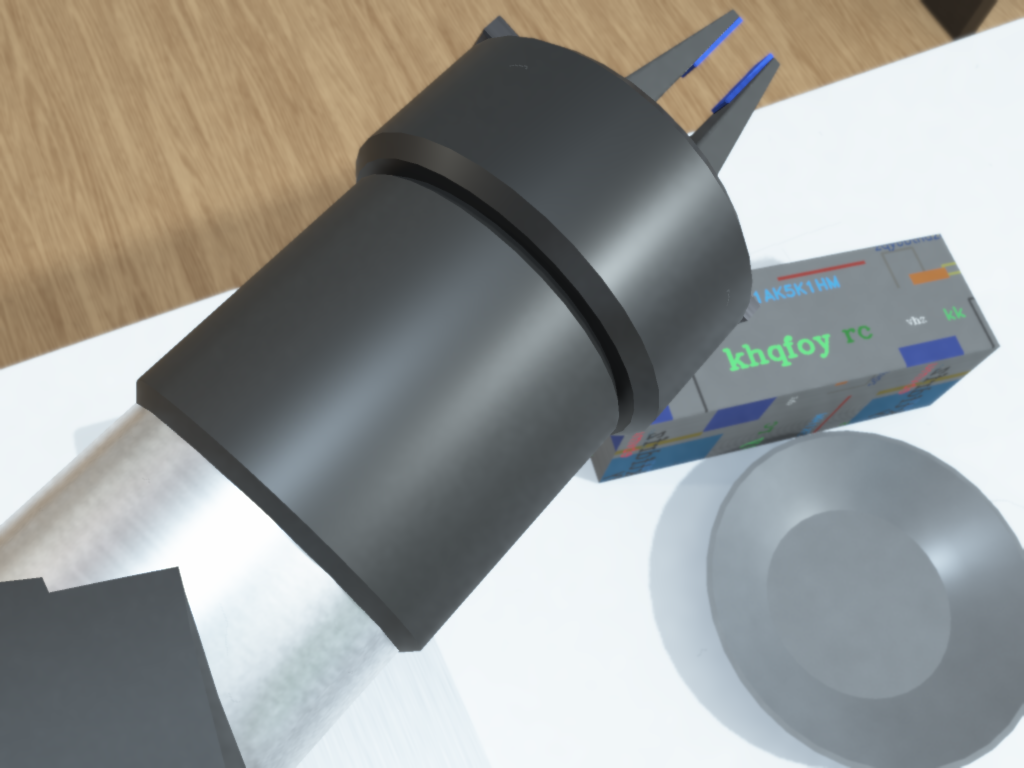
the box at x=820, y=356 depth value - 470mm
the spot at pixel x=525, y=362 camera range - 171mm
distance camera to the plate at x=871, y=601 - 492mm
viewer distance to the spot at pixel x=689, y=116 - 1690mm
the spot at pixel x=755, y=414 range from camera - 475mm
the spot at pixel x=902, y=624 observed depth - 489mm
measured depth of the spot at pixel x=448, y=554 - 170mm
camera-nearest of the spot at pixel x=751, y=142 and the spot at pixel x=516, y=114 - the spot at pixel x=516, y=114
